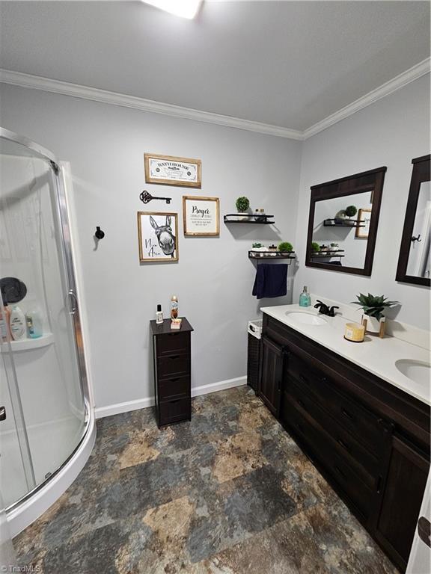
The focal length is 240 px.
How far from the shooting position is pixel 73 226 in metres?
1.82

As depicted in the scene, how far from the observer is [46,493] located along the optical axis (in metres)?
1.40

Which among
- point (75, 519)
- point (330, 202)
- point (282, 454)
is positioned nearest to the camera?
point (75, 519)

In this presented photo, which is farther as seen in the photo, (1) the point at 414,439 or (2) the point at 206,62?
(2) the point at 206,62

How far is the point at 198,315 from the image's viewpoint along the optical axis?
7.57ft

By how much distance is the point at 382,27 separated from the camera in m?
1.17

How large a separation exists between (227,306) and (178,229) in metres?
0.88

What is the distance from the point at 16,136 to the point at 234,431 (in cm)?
247

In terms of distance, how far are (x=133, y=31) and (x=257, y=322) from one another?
7.37 ft

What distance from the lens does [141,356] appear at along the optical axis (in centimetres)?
218

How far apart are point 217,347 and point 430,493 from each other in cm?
195

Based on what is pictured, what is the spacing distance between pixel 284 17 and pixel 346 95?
0.87 m

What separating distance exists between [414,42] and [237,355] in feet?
8.29

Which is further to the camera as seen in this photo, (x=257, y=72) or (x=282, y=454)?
(x=282, y=454)

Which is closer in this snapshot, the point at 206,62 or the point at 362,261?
the point at 206,62

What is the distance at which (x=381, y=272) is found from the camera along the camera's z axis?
1.73 m

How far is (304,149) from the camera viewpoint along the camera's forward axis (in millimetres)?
2365

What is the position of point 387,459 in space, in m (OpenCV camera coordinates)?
(0.84, 0.84, 1.16)

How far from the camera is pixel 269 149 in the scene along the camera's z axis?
7.45 ft

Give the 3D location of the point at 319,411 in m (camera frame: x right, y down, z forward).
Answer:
(0.70, 0.84, 1.61)

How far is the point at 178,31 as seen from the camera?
1.21 meters

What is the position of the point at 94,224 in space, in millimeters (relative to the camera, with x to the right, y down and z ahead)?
(-943, -488, 1869)

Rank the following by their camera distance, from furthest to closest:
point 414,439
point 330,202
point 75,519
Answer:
point 330,202, point 75,519, point 414,439
